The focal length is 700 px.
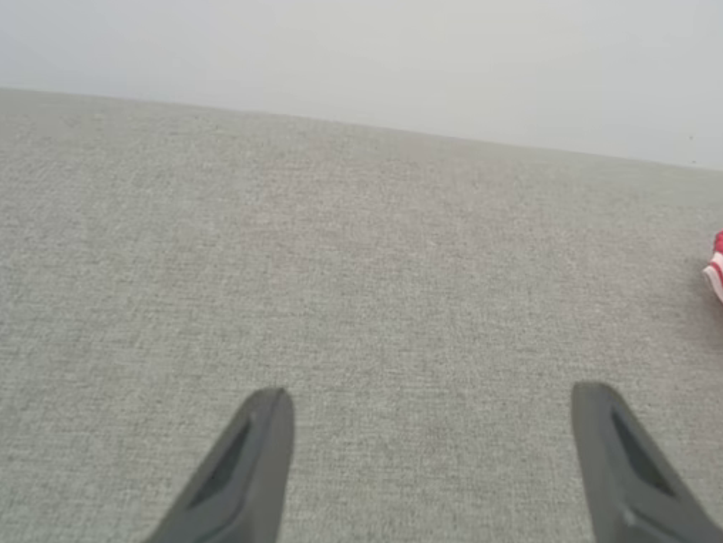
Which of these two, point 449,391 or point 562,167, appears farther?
point 562,167

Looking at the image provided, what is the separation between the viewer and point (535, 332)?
268 millimetres

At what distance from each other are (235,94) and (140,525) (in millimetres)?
490

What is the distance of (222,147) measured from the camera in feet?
1.295

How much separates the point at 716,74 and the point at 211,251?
550mm

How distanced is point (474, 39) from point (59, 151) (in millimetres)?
375

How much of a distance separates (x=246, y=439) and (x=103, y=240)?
0.234 m

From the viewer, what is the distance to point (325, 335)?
0.260 m

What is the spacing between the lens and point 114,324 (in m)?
0.261

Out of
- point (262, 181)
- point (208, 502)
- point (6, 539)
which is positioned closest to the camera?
point (208, 502)

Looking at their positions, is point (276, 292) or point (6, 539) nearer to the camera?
point (6, 539)

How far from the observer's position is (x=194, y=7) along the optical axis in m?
0.593

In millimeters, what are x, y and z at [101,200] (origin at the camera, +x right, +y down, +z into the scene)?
(-117, -33, 331)

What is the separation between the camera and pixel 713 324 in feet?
0.921

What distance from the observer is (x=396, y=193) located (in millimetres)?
356

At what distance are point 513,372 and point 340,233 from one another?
10.9 cm

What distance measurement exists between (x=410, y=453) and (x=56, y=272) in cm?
15.9

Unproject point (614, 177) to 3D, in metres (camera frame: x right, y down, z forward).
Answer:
(0.154, -0.059, 0.408)

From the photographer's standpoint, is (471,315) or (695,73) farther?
(695,73)

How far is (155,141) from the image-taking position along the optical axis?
1.291 ft

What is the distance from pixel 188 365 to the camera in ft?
0.807

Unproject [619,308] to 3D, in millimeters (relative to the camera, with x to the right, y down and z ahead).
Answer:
(110, 15, 284)

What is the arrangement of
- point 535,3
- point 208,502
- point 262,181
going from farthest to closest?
point 535,3
point 262,181
point 208,502
